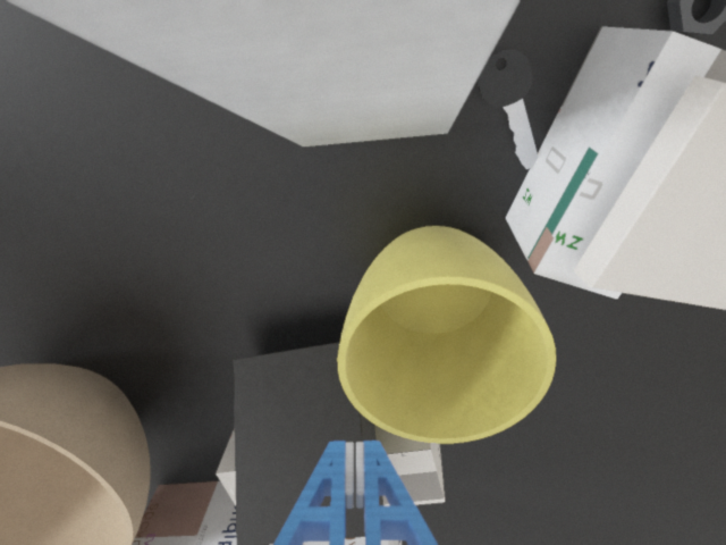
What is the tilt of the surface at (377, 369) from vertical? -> 7 deg.
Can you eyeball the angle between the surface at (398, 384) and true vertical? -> 6 deg.
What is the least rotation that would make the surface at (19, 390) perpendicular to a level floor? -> 13 deg.
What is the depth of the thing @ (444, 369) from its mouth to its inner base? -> 5.6 centimetres.
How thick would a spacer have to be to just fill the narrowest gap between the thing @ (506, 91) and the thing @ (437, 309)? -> 3.3 centimetres.
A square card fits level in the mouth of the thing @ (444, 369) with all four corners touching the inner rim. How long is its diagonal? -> 6.9 centimetres.
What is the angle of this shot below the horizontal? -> 60 deg.
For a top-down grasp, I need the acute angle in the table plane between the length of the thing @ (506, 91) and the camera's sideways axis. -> 66 deg.
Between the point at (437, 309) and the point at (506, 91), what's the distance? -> 9.7 centimetres.
